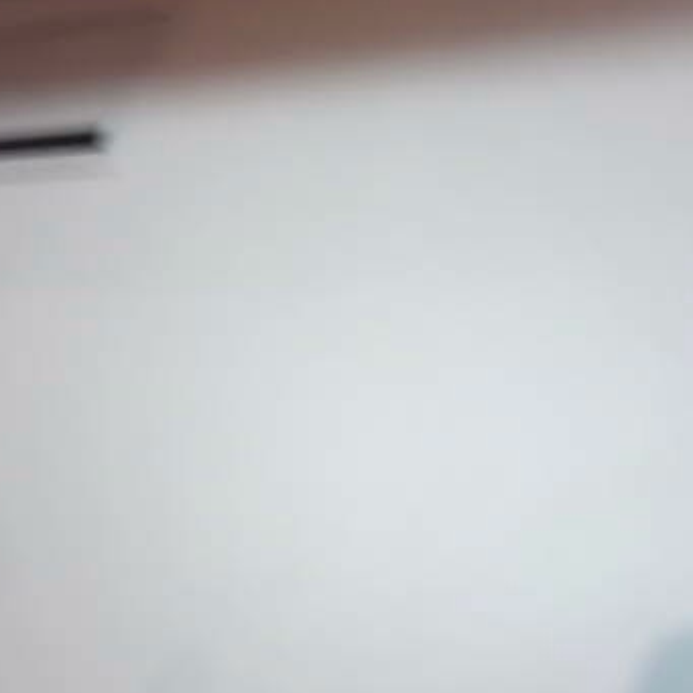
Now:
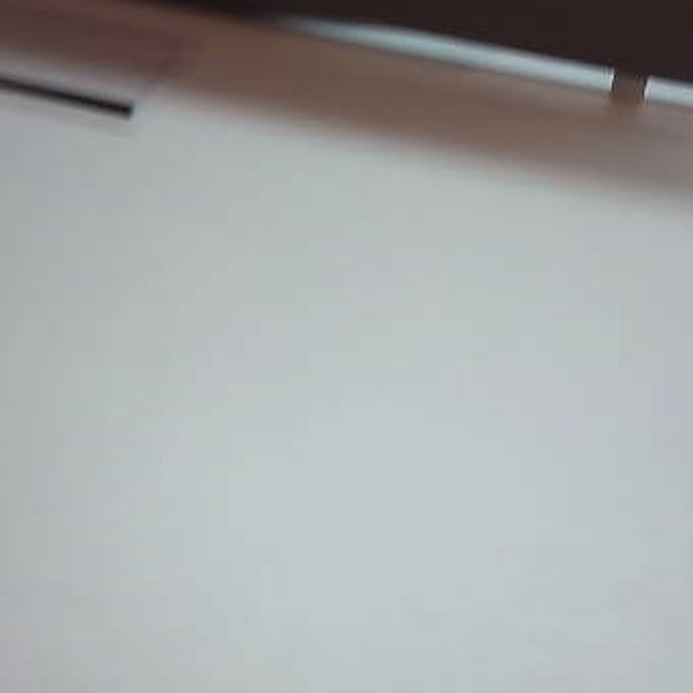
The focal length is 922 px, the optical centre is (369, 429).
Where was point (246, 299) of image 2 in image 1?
[281, 402]
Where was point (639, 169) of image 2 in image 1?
out of view
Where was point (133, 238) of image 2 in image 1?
[118, 339]
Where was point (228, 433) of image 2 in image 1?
[279, 670]
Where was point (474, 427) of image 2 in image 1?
out of view
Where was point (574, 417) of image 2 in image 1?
out of view
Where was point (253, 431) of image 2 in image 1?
[315, 658]
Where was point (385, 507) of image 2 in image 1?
out of view
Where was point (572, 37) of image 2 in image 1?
out of view
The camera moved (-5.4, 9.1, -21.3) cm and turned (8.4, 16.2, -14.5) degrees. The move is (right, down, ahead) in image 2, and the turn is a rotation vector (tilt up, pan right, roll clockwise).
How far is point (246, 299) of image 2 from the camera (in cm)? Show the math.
Same point in image 1: (281, 402)
Lens distortion: small
Without the rotation = (281, 402) rotated by (-8.4, -16.2, 14.5) degrees = (-3, 482)
Parallax in x = -3 - 246 = -249 px
Pixels from centre = -3 - 369 = -372 px
Depth = (focal length · move right - pixels from centre · move ahead) / parallax = (922 · (-5.4) - (-372) · (-21.3)) / (-249) = (-4978.8 - 7923.6) / (-249) = -12902.4 / (-249) = 51.8 cm
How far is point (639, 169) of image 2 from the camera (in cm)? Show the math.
Same point in image 1: out of view, so can't triangulate
Estimated depth ≈ 61.0 cm
